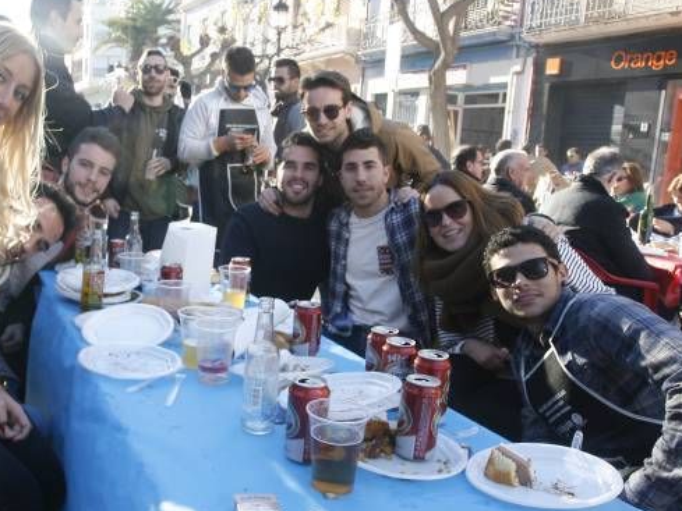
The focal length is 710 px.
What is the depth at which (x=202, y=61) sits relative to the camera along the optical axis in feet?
116

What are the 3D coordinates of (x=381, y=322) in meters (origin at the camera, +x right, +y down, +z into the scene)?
(0.19, 0.32, 3.47)

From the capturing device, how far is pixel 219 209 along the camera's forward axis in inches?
198

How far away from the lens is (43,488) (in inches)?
83.5

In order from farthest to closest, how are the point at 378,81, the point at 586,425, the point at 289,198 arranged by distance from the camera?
1. the point at 378,81
2. the point at 289,198
3. the point at 586,425

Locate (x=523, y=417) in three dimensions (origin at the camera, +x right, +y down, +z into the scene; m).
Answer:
(0.64, 0.58, 2.60)

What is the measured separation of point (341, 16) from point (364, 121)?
22798mm

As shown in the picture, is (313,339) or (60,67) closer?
(313,339)

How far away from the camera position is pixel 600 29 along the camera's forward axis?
15.2 m

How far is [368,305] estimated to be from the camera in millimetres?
3526

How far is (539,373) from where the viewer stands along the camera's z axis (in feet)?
8.07

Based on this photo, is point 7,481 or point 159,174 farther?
point 159,174

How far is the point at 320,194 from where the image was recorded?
384 centimetres

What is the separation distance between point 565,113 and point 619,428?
1574 cm

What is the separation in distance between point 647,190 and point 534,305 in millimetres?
5806

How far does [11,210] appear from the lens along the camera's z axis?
2.42 m

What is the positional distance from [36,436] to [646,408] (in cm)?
188

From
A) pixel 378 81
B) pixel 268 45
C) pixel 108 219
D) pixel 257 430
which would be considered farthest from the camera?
pixel 268 45

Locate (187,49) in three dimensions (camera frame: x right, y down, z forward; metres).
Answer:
(-6.70, -8.98, 30.67)

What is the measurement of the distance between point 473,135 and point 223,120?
616 inches

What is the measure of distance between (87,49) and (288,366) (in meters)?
75.2

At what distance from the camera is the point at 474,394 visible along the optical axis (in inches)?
127

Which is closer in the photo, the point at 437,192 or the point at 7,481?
the point at 7,481
